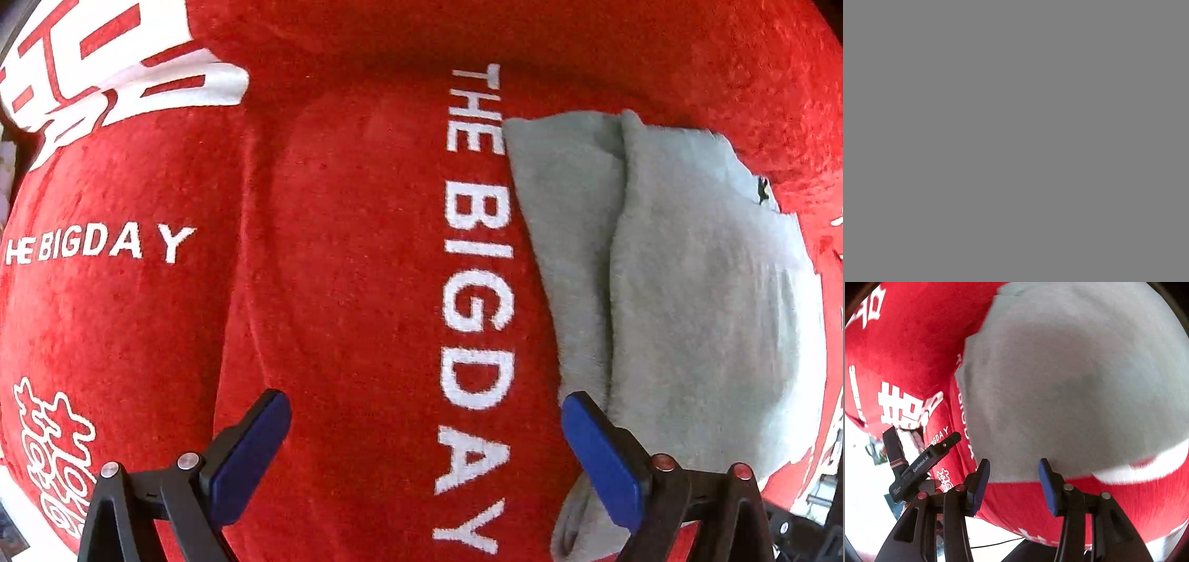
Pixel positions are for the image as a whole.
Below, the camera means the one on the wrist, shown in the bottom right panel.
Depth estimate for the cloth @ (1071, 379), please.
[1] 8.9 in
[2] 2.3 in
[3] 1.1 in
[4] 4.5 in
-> 4
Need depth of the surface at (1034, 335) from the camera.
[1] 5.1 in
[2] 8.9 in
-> 1
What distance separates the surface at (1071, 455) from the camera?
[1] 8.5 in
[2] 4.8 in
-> 2
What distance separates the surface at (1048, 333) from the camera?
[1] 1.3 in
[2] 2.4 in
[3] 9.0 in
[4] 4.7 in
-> 4
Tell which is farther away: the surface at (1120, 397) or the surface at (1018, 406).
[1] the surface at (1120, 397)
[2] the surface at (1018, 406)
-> 2
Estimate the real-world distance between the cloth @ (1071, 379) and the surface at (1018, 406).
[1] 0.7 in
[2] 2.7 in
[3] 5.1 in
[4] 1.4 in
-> 2
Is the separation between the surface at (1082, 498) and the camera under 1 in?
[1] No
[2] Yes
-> 1
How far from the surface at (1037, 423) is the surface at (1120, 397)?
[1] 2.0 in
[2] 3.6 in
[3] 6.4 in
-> 2
